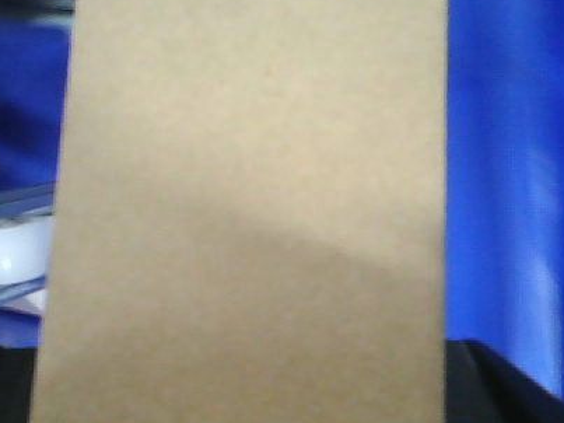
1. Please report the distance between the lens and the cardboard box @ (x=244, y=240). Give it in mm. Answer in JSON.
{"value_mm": 84}
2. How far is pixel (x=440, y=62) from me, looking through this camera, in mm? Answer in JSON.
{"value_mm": 91}
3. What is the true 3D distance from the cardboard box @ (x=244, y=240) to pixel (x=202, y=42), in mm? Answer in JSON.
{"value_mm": 25}
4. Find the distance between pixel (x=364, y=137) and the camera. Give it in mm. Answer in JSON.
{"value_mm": 87}
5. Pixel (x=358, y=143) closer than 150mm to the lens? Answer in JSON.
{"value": true}
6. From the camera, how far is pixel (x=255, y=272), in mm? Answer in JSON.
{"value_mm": 83}
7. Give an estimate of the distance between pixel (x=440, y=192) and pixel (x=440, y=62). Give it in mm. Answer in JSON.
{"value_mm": 17}
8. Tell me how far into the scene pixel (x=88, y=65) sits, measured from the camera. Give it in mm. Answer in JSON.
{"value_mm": 83}
